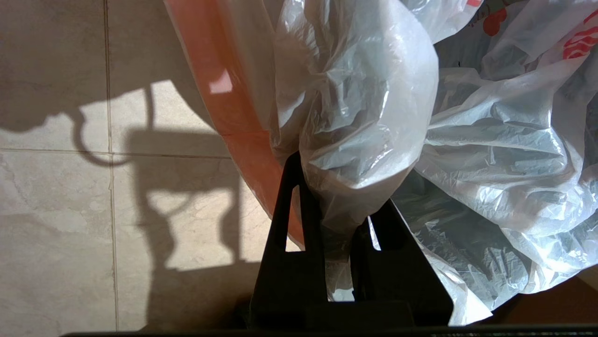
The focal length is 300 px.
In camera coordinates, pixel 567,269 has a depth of 186 millimetres.
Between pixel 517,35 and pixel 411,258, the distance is 184 millimetres.
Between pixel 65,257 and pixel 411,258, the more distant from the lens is pixel 65,257.
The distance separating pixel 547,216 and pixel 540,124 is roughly 53 millimetres.
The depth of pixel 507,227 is 175 millimetres.
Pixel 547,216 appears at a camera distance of 172 millimetres.
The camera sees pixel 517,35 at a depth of 188 millimetres.
